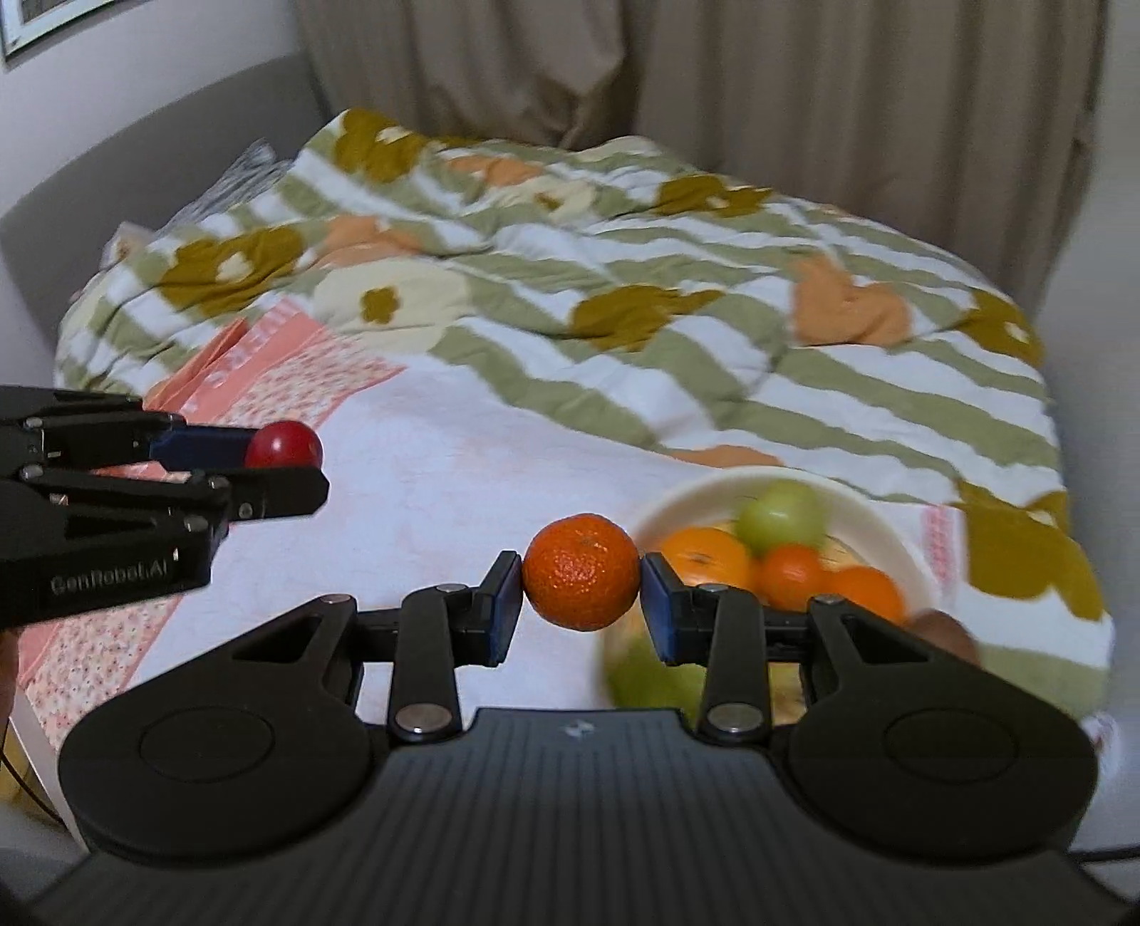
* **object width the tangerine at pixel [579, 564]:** 3 cm.
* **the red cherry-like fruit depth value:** 17 cm.
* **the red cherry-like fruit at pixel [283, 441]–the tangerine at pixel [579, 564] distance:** 12 cm.
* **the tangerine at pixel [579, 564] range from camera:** 13 cm.
